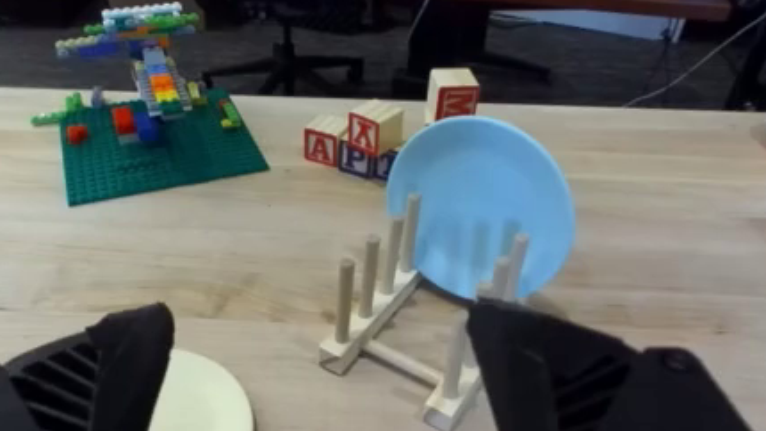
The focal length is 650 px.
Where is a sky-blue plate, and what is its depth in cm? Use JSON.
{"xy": [480, 170], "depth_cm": 36.7}
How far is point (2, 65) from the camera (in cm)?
288.4
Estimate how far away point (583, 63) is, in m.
2.848
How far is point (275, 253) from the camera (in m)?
0.456
